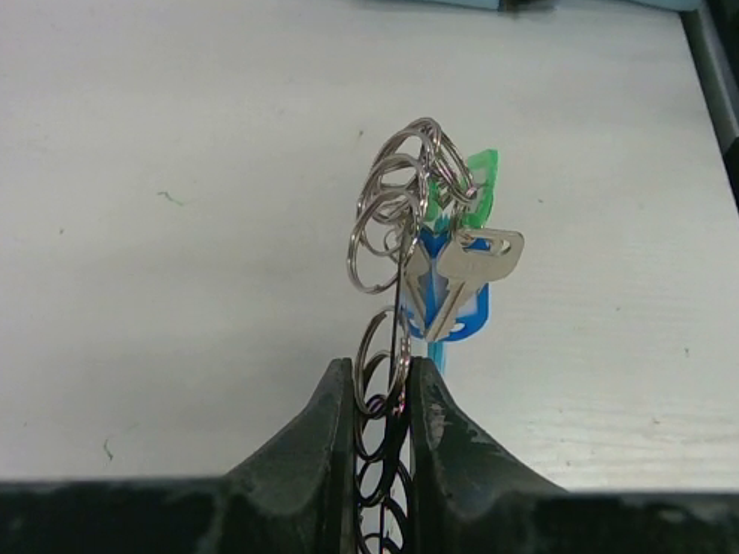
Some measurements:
| pixel (x=146, y=240) depth | 30.7 cm |
| pixel (x=309, y=329) distance to camera | 27.9 cm |
| pixel (x=572, y=200) distance from viewpoint | 31.1 cm |
| pixel (x=347, y=431)/pixel (x=584, y=192) farther from lens | pixel (x=584, y=192) |
| viewer distance to pixel (x=14, y=358) | 27.7 cm |
| d(pixel (x=347, y=431), pixel (x=572, y=200)) | 25.2 cm |
